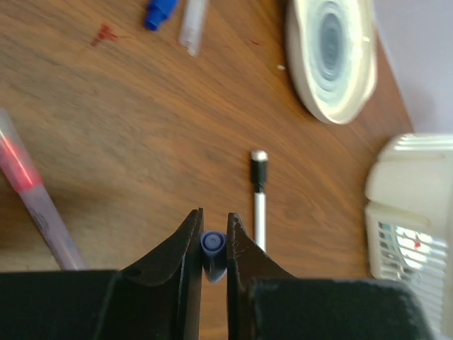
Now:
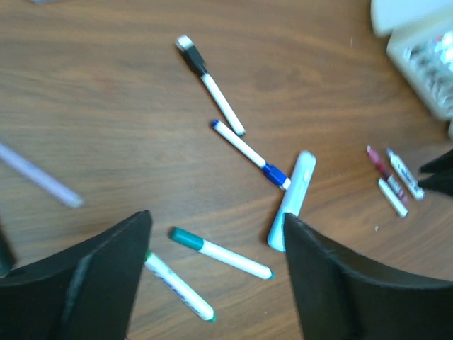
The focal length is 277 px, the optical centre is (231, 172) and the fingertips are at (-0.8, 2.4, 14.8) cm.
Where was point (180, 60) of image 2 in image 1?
[246, 168]
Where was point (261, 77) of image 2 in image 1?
[291, 206]
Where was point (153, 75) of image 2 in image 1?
[221, 173]
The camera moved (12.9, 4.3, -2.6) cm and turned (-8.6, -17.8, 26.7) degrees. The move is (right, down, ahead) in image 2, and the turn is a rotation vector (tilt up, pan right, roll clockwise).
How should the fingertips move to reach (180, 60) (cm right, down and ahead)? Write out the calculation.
Match in image 1: (246, 168)
Lens distortion: small
Without the rotation = (246, 168) rotated by (8.6, 17.8, -26.7) degrees = (321, 98)
Shift in x = 321 − 180 = 141 px
Pixels from centre = 321 − 231 = 90 px
Depth = (focal length × move right − pixels from centre × move ahead) / shift = (277 × 12.9 − 90 × (-2.6)) / 141 = (3573.3 − (-234)) / 141 = 3807.3 / 141 = 27.0 cm
Right of the camera = (x − centre x) × depth / focal length = (180 − 231) × 27.0 / 277 = -5.0 cm
Down from the camera = (y − centre y) × depth / focal length = (60 − 172) × 27.0 / 277 = -10.9 cm
Offset = (right, down, depth) − fingertips = (-5.0, -10.9, 27.0) − (-0.8, 2.4, 14.8) = (-4.2, -13.3, 12.2) cm
Would the fingertips close on that exact spot? no
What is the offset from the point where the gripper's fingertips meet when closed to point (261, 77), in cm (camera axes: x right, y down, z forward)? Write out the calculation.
Match in image 1: (291, 206)
Lens distortion: small
Without the rotation = (291, 206) rotated by (8.6, 17.8, -26.7) degrees = (388, 111)
Shift in x = 388 − 261 = 127 px
Pixels from centre = 388 − 231 = 157 px
Depth = (focal length × move right − pixels from centre × move ahead) / shift = (277 × 12.9 − 157 × (-2.6)) / 127 = (3573.3 − (-408.2)) / 127 = 3981.5 / 127 = 31.4 cm
Right of the camera = (x − centre x) × depth / focal length = (261 − 231) × 31.4 / 277 = 3.4 cm
Down from the camera = (y − centre y) × depth / focal length = (77 − 172) × 31.4 / 277 = -10.8 cm
Offset = (right, down, depth) − fingertips = (3.4, -10.8, 31.4) − (-0.8, 2.4, 14.8) = (4.2, -13.2, 16.6) cm
Would the fingertips close on that exact spot? no
